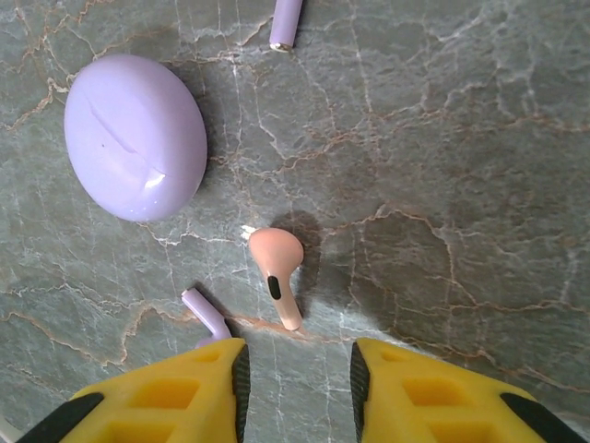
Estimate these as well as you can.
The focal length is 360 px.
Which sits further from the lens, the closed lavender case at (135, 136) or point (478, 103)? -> the closed lavender case at (135, 136)
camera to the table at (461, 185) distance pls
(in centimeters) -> 8.3 centimeters
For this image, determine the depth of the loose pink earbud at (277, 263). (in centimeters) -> 9.8 centimeters
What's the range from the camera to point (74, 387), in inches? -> 7.7 inches
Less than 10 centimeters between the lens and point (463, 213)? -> yes
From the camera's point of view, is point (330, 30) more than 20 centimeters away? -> no
